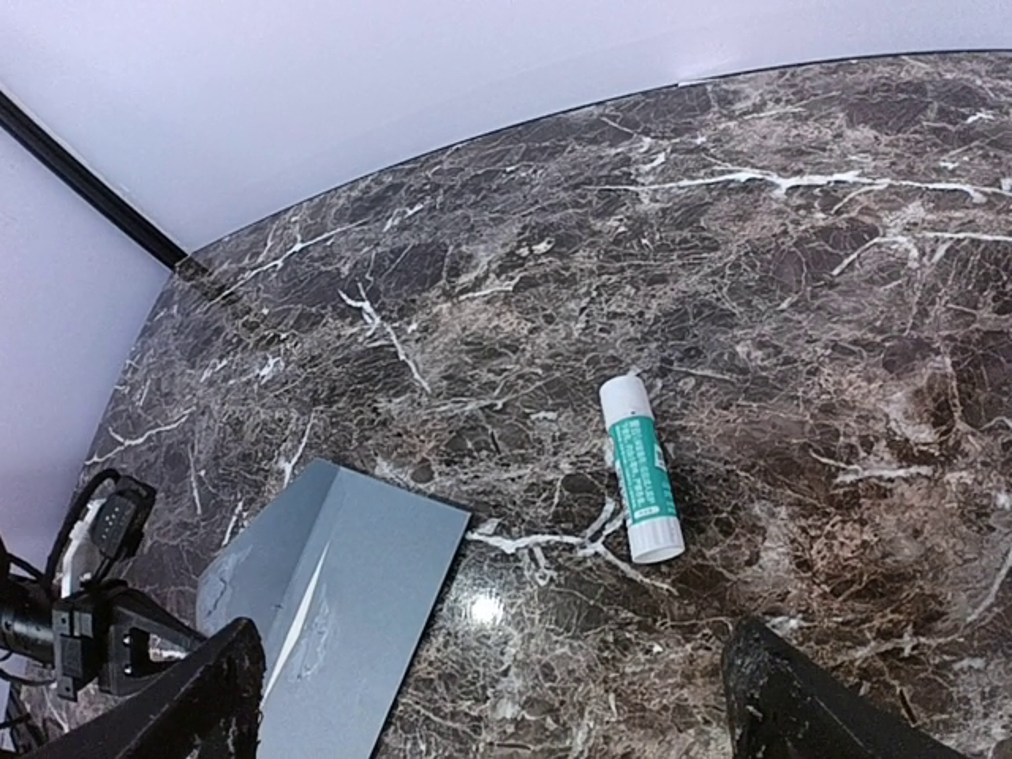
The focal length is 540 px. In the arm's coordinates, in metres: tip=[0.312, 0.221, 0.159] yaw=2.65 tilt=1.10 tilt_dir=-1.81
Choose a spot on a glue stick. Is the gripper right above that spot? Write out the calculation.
Glue stick: at (652, 525)
Spot straight below the gripper: (645, 674)
Gap right in the image: about 0.013 m
Gap up in the image: about 0.062 m
Image right, in the arm's axes = (cos(yaw), sin(yaw)) = (cos(2.65), sin(2.65)) = (-0.882, 0.472)
Image up, in the arm's axes = (-sin(yaw), cos(yaw)) = (-0.472, -0.882)
Move = gap right * image right + gap up * image up = 0.013 * (-0.882, 0.472) + 0.062 * (-0.472, -0.882) = (-0.041, -0.049) m
New position = tip + move = (0.312, 0.221) + (-0.041, -0.049) = (0.271, 0.172) m
Length of the move = sqrt((-0.041)^2 + (-0.049)^2) = 0.064 m
Lined up (within 0.02 m)? 0.064 >= 0.02, so no
